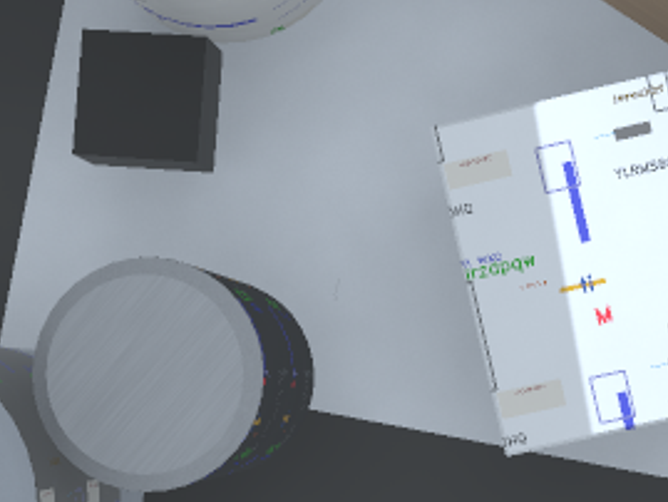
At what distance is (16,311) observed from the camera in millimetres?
720

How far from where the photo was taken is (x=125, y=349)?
58.2 cm

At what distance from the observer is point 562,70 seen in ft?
2.33

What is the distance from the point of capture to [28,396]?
60.2 cm

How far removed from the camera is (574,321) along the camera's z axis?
1.917 feet

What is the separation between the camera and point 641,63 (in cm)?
70.9

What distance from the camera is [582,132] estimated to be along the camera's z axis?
1.924 feet
